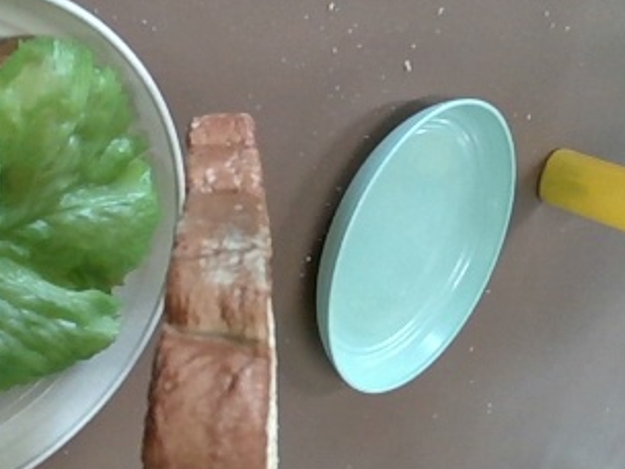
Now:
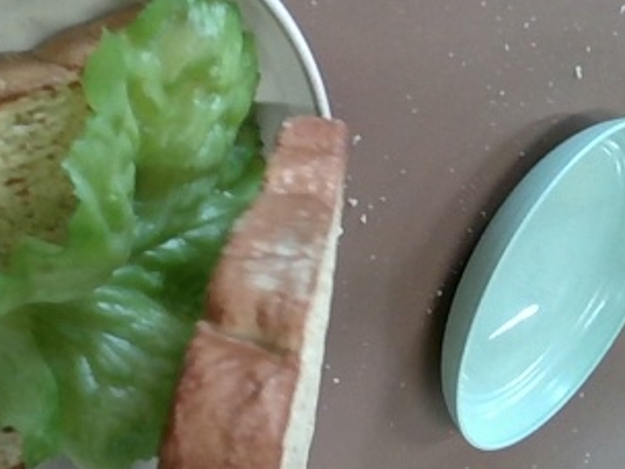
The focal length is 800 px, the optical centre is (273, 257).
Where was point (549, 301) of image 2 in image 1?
[418, 263]
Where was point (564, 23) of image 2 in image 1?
[386, 27]
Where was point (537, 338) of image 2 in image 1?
[410, 295]
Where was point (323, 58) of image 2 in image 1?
[169, 71]
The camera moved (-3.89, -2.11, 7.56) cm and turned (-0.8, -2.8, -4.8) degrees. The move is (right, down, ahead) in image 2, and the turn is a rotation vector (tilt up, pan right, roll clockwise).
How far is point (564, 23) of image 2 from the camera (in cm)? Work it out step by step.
In image 1: (386, 27)
Lens distortion: small
Corrected for the turn = (386, 27) rotated by (0.8, 2.8, 4.8) degrees = (446, 25)
Disparity in x = 446 - 564 = -118 px
Pixels from centre = 446 - 273 = 173 px
Depth = (focal length * move right - pixels from centre * move ahead) / disparity = (800 * (-3.89) - 173 * 7.56) / (-118) = (-3112 - 1307.88) / (-118) = -4419.88 / (-118) = 37.5 cm
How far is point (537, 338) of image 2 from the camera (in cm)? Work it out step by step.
In image 1: (410, 295)
Lens distortion: small
Corrected for the turn = (410, 295) rotated by (0.8, 2.8, 4.8) degrees = (447, 297)
Disparity in x = 447 - 537 = -90 px
Pixels from centre = 447 - 273 = 174 px
Depth = (focal length * move right - pixels from centre * move ahead) / disparity = (800 * (-3.89) - 174 * 7.56) / (-90) = (-3112 - 1315.44) / (-90) = -4427.44 / (-90) = 49.2 cm
